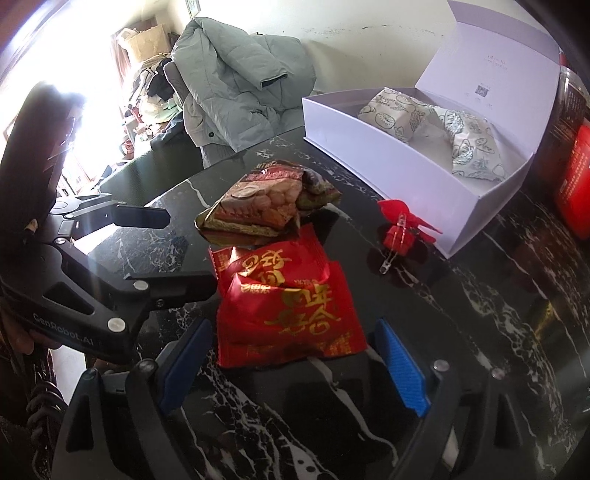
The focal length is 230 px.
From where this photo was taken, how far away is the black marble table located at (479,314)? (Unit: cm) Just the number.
11.4

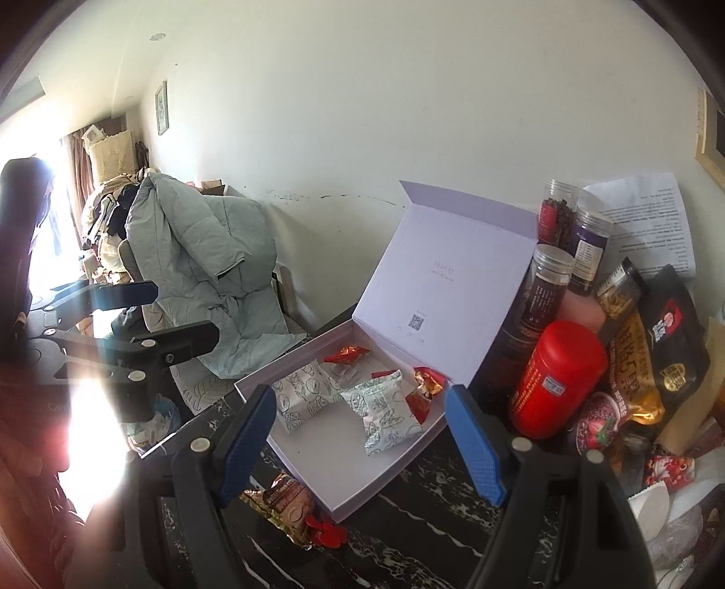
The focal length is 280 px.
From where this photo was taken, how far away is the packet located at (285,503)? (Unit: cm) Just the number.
23.3

